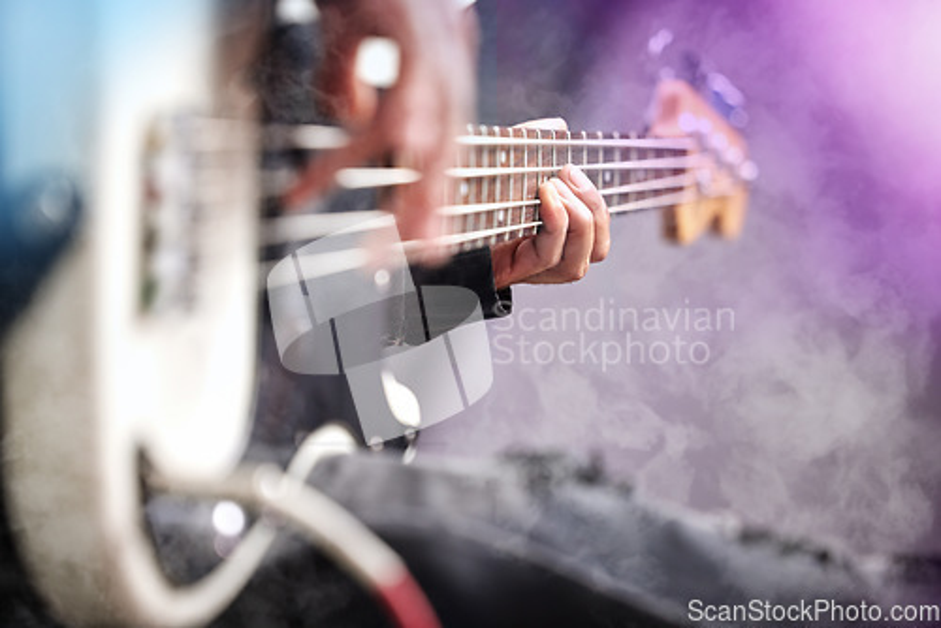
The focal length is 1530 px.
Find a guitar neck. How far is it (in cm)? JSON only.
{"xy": [541, 158], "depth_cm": 180.6}
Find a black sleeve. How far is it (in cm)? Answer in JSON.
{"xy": [471, 279], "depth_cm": 179.4}
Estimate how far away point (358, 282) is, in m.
1.689
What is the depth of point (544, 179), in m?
1.815
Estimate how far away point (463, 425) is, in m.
1.892
